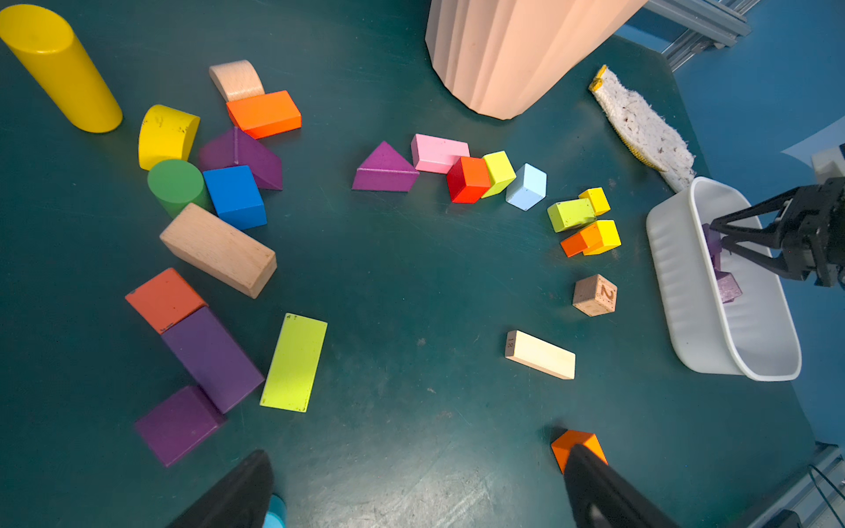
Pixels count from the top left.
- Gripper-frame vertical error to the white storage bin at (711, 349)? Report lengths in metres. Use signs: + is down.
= 0.123
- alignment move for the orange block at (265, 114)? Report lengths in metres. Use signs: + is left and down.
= [0.121, -0.097]
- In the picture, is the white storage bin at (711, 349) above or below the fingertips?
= above
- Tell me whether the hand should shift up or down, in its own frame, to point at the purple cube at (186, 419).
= down
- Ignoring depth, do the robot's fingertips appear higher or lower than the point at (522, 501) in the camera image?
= higher
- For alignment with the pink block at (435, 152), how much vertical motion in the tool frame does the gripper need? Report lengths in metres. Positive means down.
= -0.067
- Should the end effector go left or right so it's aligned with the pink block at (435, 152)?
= right
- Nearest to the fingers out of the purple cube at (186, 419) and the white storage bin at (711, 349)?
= purple cube
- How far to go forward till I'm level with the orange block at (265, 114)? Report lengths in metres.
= 0.209
